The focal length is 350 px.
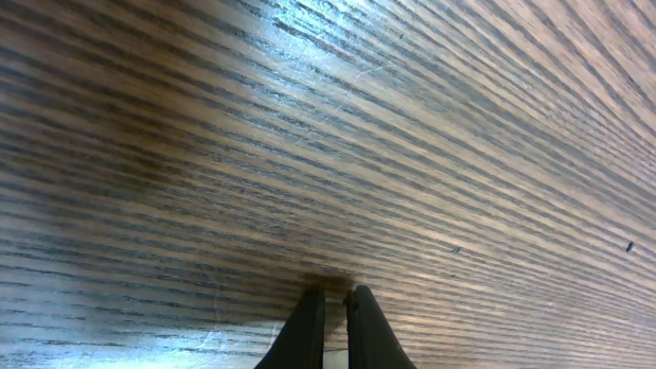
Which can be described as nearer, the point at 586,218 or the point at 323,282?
the point at 323,282

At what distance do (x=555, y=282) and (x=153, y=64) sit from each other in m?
0.156

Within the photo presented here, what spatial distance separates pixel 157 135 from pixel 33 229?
3.0 centimetres

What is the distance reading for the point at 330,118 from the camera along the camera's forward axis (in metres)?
0.078

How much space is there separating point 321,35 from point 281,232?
1.81 inches

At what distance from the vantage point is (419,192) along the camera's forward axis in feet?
0.312

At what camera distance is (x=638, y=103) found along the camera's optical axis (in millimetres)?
114

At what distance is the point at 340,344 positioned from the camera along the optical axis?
106mm

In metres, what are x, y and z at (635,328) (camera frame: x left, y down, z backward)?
(-0.163, 0.076, -0.179)

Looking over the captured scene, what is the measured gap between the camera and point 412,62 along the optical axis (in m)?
0.080

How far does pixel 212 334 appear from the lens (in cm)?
8.9

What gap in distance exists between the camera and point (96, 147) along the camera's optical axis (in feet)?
0.212

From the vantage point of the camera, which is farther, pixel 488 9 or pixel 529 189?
pixel 529 189

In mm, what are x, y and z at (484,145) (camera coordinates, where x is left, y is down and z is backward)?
(-45, -11, -97)

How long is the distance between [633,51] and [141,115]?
0.138 m

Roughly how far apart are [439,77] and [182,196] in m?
0.066

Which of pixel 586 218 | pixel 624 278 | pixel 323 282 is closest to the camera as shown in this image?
pixel 323 282

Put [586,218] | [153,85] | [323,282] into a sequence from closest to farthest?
[153,85] → [323,282] → [586,218]

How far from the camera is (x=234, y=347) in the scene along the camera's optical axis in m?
0.093

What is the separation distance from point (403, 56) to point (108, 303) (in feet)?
0.285

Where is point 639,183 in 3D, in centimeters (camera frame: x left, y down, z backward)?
(-12.2, 0.0, -13.2)

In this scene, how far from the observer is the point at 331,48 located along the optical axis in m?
0.073

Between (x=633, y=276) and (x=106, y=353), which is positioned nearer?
(x=106, y=353)
